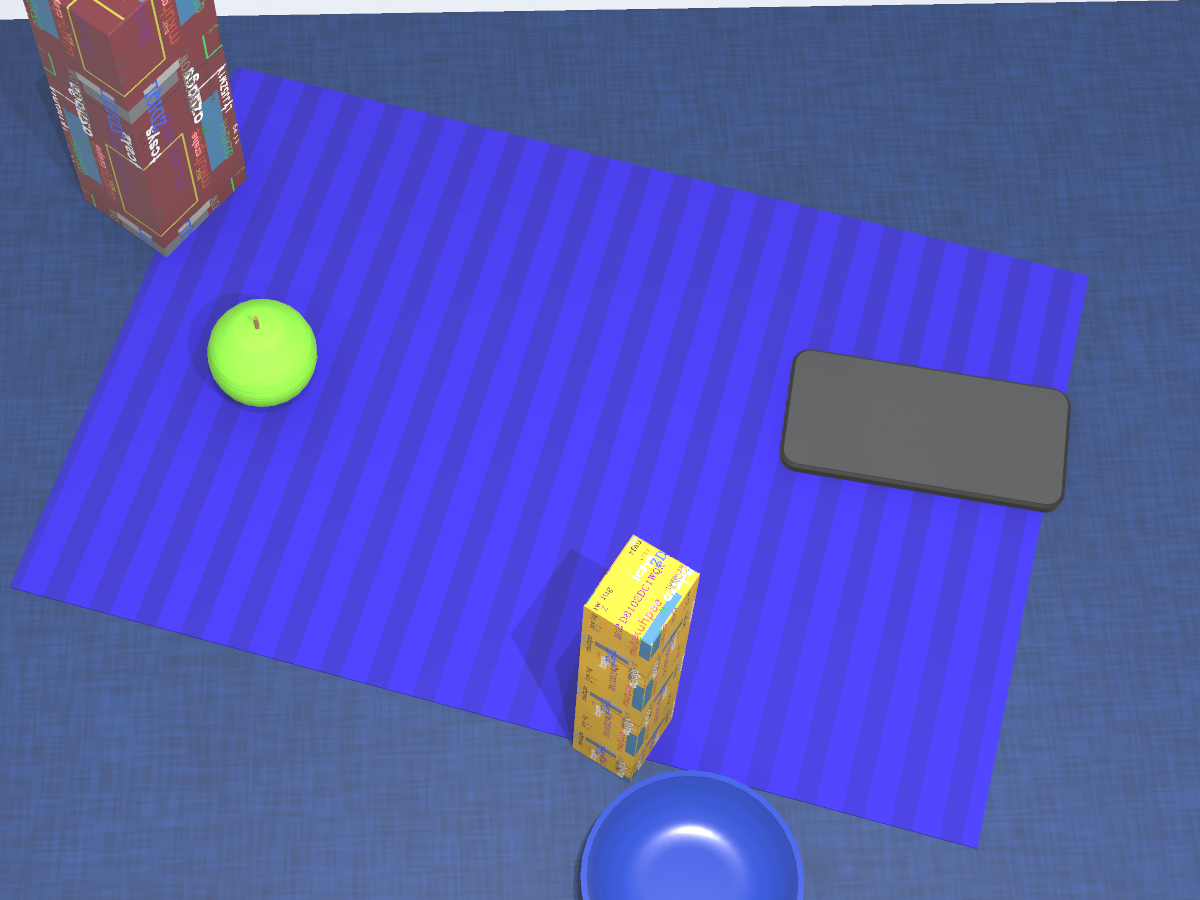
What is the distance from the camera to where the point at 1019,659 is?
117.3cm

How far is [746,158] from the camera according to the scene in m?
1.316

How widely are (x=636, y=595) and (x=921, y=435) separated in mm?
309

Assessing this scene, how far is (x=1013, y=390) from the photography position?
123.9cm

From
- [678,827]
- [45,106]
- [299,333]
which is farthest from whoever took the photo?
[45,106]

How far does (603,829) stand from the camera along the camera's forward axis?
3.605ft

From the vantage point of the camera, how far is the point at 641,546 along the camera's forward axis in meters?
0.983

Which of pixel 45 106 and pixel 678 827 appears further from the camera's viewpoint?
pixel 45 106

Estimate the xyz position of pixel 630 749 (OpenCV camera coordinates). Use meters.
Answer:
(0.015, 0.151, 1.088)

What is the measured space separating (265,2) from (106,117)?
1116 millimetres

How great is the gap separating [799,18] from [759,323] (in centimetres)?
22.7

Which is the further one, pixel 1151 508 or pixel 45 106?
pixel 45 106

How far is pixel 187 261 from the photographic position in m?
1.267

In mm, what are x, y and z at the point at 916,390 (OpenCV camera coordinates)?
(181, -34, 1236)

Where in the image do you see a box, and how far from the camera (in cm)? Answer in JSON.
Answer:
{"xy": [632, 656], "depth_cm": 98.5}

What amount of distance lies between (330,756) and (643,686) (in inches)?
8.30

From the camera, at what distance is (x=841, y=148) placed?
1322mm

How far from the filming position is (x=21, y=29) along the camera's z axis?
1.340 m
